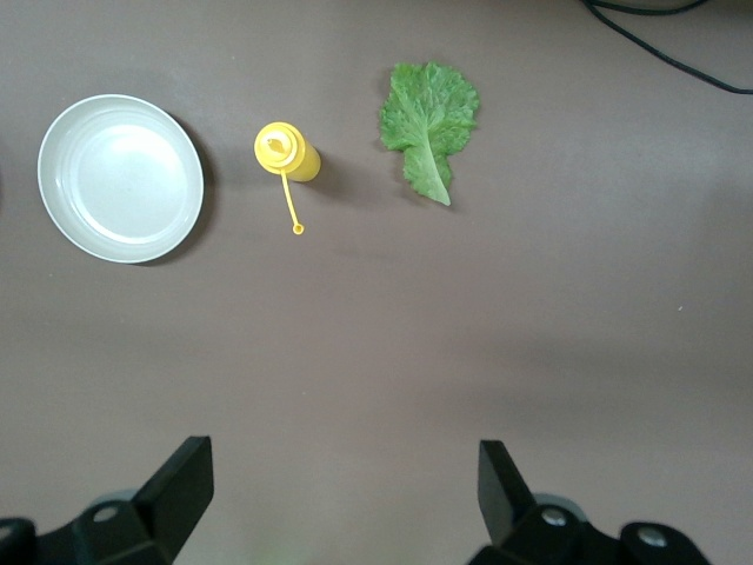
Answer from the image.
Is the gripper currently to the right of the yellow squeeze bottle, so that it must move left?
yes

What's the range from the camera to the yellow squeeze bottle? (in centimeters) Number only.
41.9

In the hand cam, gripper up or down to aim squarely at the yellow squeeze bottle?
up

